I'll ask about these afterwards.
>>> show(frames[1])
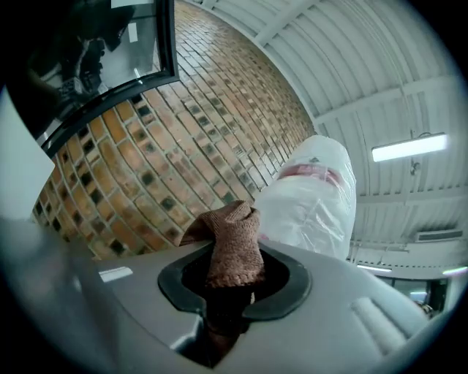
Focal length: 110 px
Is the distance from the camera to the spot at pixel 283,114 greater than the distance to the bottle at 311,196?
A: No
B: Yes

B

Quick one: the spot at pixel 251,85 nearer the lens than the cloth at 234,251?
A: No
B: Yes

A

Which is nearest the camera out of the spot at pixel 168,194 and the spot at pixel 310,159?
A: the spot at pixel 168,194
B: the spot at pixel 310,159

B

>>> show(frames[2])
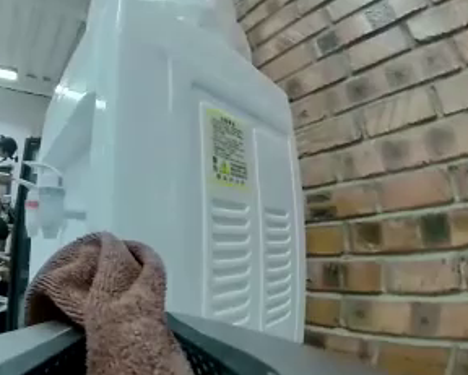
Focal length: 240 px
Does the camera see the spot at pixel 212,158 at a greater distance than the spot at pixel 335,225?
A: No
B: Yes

A

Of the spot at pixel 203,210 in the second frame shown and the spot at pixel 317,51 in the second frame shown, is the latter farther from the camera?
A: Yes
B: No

A

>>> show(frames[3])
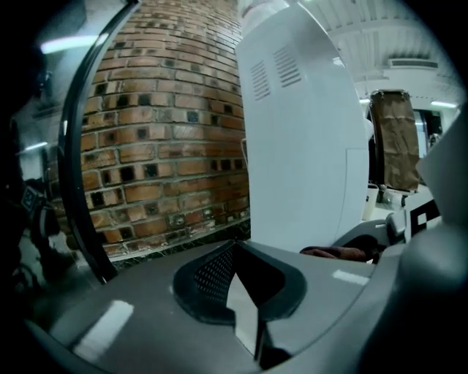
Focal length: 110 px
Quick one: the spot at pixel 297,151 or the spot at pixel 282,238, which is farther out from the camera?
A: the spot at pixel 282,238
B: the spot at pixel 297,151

A

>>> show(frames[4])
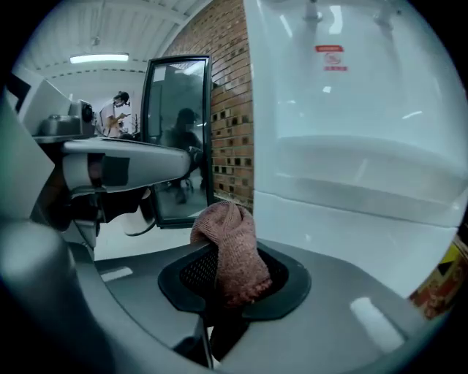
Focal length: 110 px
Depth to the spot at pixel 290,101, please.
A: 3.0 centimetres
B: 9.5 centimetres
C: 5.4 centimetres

B

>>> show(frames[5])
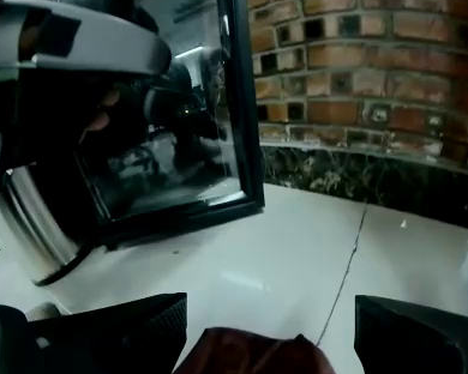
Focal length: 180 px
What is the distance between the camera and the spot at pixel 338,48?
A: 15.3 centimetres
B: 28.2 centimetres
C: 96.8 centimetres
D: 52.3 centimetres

B

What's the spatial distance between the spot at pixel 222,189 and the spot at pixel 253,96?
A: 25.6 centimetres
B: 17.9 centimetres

B

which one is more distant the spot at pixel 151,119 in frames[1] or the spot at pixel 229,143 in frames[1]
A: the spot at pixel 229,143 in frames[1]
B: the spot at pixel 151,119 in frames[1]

A

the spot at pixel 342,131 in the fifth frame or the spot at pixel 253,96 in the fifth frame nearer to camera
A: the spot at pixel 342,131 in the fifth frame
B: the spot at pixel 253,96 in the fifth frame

B

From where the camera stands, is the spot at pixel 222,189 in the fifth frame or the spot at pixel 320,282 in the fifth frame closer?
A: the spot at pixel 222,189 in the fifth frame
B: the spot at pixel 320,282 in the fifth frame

B

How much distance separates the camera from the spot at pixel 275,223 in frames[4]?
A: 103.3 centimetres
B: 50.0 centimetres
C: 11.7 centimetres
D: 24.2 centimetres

C

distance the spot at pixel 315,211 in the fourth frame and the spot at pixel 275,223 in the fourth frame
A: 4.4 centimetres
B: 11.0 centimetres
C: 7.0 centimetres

A

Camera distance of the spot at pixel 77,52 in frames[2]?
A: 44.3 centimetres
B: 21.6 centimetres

B

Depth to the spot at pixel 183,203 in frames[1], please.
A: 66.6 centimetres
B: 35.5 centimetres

B

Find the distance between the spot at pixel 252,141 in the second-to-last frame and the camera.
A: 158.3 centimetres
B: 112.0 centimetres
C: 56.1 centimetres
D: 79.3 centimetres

C

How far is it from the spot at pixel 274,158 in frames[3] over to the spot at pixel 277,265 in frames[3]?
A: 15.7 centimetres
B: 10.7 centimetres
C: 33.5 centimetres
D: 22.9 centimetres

D

